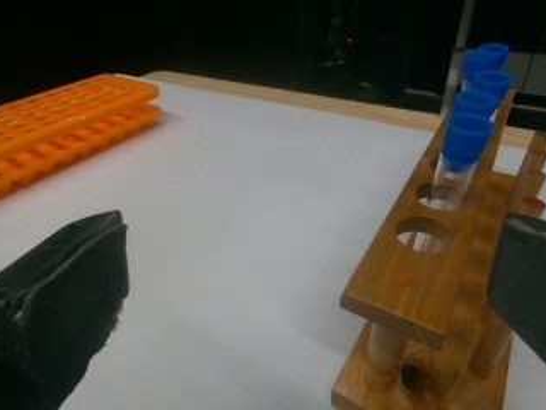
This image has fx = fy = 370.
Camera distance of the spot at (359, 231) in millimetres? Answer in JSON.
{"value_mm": 284}

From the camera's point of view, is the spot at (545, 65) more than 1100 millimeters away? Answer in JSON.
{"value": true}

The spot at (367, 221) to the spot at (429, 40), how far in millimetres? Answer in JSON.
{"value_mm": 1881}

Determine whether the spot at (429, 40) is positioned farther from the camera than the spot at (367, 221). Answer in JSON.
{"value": true}

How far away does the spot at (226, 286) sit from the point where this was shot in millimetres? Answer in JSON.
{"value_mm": 248}

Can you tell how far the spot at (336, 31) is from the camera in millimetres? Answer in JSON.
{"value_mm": 1887}

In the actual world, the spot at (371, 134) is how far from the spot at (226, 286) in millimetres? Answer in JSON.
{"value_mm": 258}

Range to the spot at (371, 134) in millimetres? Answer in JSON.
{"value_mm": 417}

